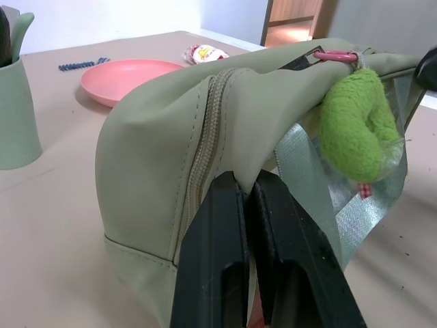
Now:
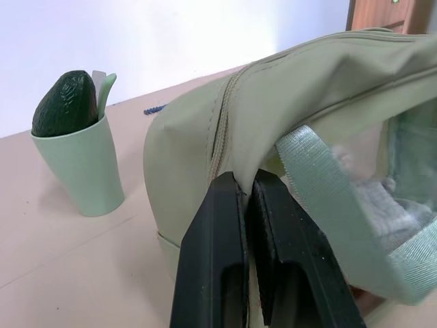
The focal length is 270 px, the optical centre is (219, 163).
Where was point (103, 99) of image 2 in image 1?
[18, 40]
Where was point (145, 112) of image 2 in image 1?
[60, 68]
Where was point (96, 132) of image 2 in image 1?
[9, 75]
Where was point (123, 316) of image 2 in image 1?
[49, 258]
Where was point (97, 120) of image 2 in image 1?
[11, 62]
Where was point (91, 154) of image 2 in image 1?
[4, 100]
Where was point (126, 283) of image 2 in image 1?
[50, 230]
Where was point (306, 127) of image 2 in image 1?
moved
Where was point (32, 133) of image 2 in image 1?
out of view
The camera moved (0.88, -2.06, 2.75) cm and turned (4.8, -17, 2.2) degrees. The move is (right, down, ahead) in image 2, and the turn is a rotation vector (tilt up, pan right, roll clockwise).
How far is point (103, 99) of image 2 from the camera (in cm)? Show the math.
In image 1: (18, 40)
Lens distortion: too large to triangulate
Depth by eye ≈ 27.9 cm
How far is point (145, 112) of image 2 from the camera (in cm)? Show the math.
In image 1: (60, 68)
Lens distortion: small
Corrected for the turn = (60, 68) rotated by (-4.8, 17, -2.2) degrees = (154, 106)
Shift in x = 154 − 145 = 9 px, too small to triangulate
Depth by eye ≈ 55.5 cm
